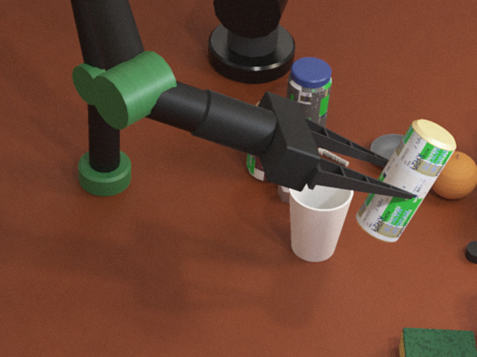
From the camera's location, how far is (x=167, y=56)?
84.26 inches

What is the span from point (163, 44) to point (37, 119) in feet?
0.906

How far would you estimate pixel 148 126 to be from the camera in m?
2.010

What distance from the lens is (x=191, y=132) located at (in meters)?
1.313

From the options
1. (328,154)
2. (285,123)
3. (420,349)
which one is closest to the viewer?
(285,123)

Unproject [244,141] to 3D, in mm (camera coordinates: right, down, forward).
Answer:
(6, -37, 1316)

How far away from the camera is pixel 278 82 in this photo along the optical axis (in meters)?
2.106

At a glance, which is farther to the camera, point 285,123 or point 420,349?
point 420,349

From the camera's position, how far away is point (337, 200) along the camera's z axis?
181.2 cm

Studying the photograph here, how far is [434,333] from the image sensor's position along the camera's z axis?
1684mm

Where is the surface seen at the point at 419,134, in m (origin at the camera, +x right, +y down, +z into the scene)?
(0.189, -0.046, 1.362)

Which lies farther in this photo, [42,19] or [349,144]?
[42,19]

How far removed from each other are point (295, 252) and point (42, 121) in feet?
1.515

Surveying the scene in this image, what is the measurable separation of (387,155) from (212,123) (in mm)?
733

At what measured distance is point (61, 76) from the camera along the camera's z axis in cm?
208.6

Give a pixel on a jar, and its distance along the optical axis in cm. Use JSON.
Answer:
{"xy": [311, 88], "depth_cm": 192.9}

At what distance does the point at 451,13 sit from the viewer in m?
2.276

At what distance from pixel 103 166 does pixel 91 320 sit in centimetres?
25.4

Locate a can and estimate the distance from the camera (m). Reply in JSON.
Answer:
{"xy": [408, 176], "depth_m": 1.376}
